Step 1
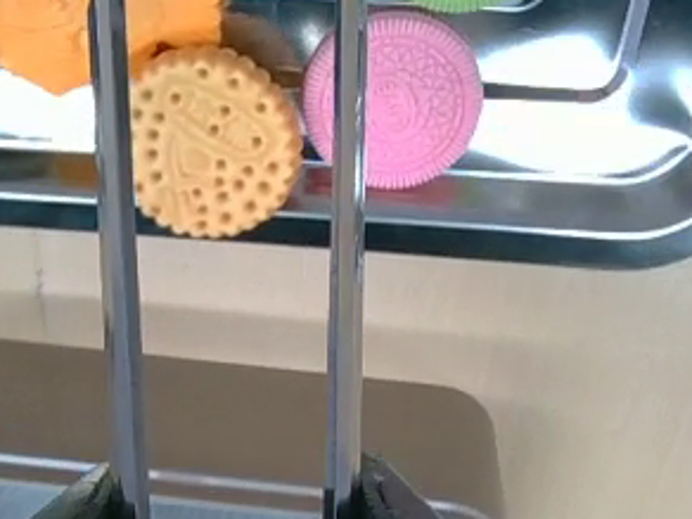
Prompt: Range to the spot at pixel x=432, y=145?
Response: approx. 0.245 meters

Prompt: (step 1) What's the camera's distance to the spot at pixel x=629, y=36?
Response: approx. 0.240 meters

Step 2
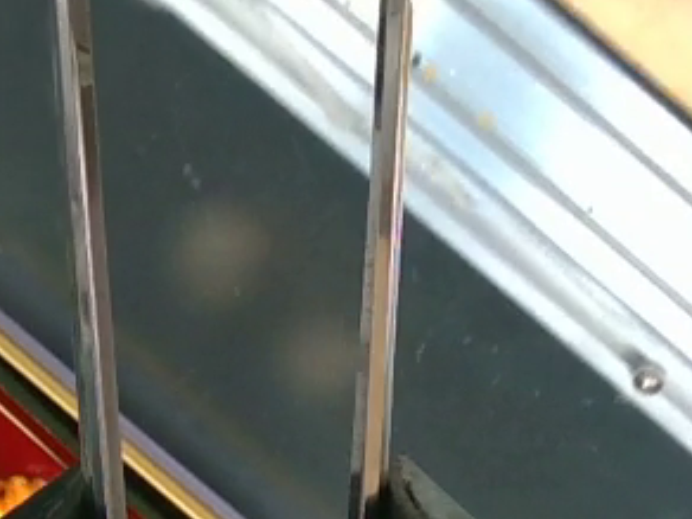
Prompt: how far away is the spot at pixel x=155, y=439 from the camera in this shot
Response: approx. 0.475 meters

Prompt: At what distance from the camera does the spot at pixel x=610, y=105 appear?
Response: approx. 0.310 meters

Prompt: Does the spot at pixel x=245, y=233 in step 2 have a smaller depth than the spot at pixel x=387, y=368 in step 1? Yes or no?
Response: no

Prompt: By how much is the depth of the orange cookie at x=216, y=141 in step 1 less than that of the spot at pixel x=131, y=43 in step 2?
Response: 0.137 meters

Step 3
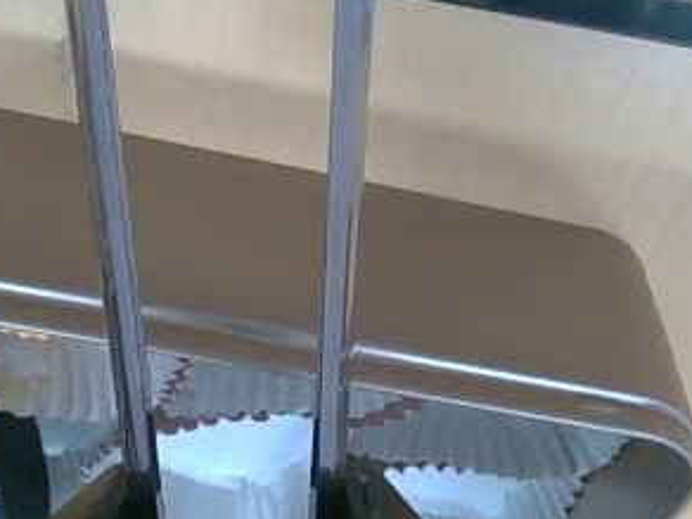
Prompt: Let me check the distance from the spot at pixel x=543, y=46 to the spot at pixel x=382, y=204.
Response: approx. 0.046 meters

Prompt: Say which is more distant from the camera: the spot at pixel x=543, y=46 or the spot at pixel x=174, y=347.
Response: the spot at pixel x=543, y=46

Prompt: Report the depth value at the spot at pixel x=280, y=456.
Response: approx. 0.272 meters

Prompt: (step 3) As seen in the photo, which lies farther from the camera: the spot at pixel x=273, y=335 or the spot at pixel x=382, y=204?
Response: the spot at pixel x=382, y=204

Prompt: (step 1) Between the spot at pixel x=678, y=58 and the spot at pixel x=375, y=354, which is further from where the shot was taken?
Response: the spot at pixel x=375, y=354

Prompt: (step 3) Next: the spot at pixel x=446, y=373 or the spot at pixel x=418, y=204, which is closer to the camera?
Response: the spot at pixel x=446, y=373

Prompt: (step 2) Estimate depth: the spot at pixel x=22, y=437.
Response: approx. 0.456 meters

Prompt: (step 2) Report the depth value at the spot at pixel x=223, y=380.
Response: approx. 0.438 meters

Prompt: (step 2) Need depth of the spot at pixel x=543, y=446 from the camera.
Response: approx. 0.383 meters

